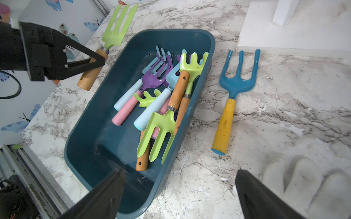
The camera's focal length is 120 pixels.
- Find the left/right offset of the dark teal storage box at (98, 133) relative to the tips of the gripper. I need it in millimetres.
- left 205 millimetres
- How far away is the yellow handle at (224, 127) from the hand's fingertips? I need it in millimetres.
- 152 millimetres
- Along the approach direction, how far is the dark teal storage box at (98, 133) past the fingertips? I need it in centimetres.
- 19.6 centimetres
